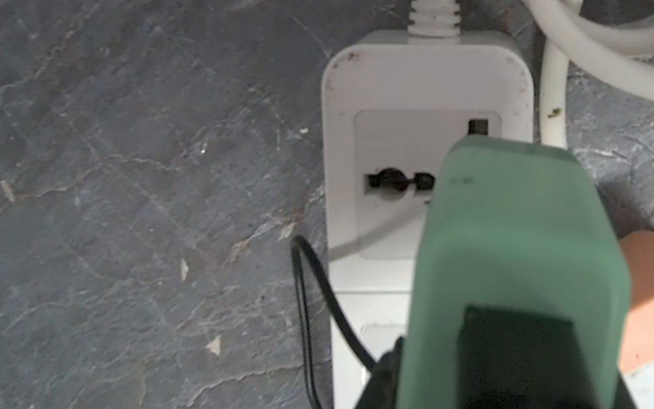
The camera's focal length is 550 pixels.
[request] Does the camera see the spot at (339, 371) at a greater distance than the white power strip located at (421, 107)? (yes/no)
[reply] Yes.
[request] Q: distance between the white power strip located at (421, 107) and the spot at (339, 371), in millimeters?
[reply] It comes to 67 millimeters.
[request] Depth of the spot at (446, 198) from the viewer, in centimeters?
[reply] 8.2 centimeters from the camera.
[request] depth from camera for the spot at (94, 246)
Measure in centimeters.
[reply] 19.3 centimeters, roughly.
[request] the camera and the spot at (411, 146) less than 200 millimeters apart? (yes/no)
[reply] Yes.
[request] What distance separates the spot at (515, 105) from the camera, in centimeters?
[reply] Roughly 11.7 centimeters.
